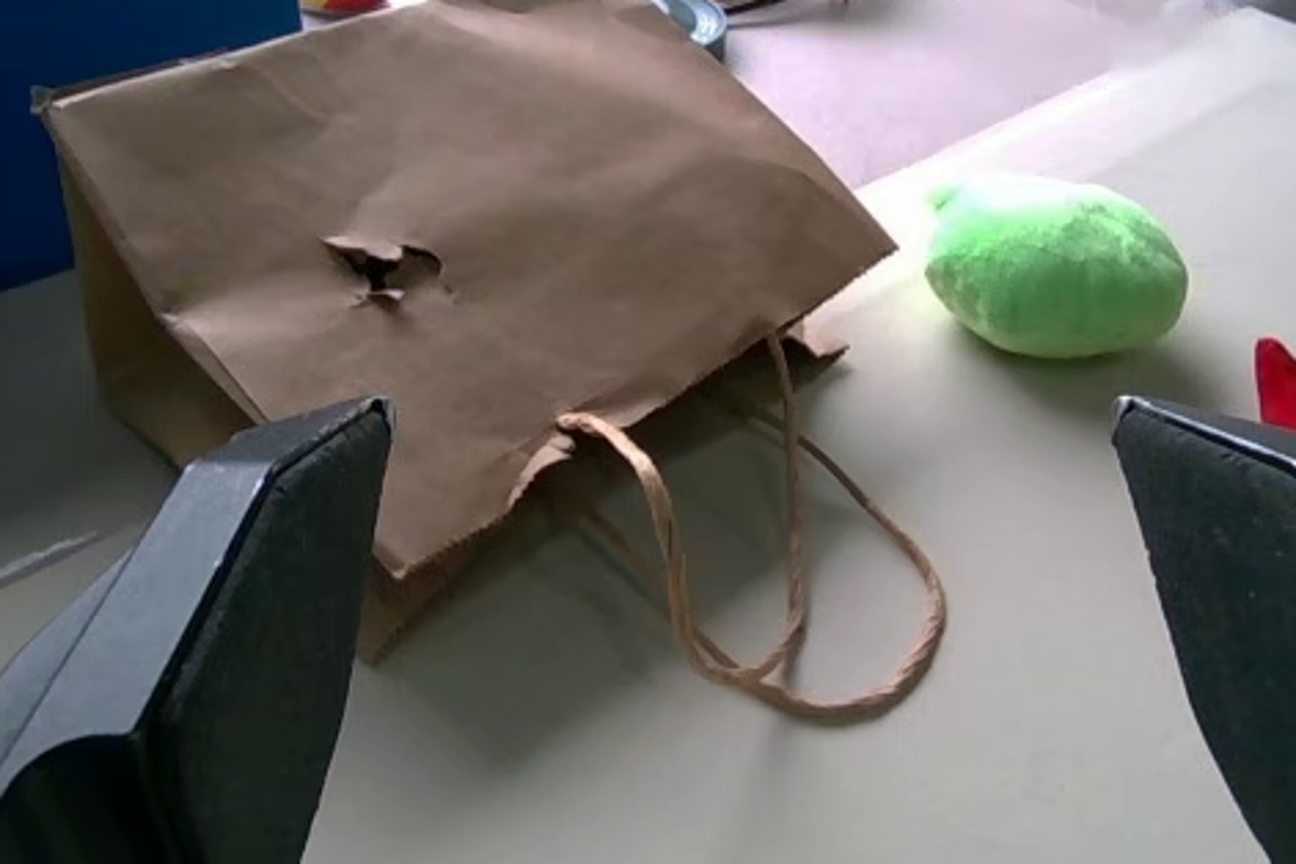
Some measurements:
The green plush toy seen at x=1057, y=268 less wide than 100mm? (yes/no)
yes
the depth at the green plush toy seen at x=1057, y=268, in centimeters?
approx. 34.7cm
